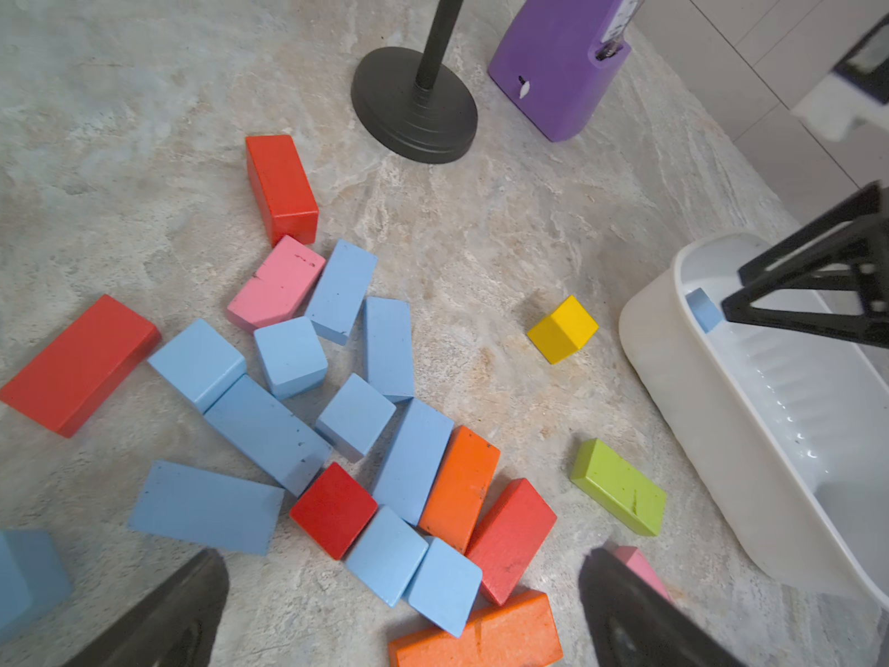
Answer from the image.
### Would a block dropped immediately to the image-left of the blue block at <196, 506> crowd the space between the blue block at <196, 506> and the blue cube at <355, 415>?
No.

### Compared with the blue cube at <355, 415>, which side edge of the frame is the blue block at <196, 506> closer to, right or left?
Left.

